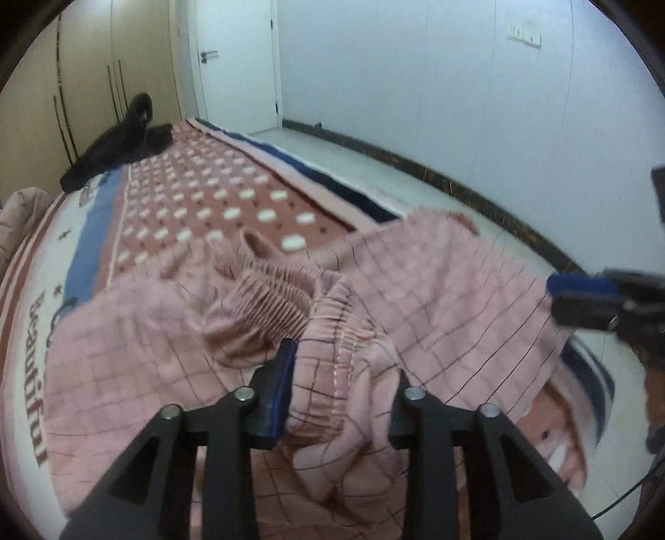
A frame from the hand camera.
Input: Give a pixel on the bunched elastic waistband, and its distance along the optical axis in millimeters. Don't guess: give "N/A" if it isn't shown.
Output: (320, 374), 89 mm
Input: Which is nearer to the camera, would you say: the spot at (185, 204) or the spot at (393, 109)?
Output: the spot at (185, 204)
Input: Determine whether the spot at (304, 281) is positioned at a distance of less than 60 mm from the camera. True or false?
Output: false
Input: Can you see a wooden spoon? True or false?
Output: false
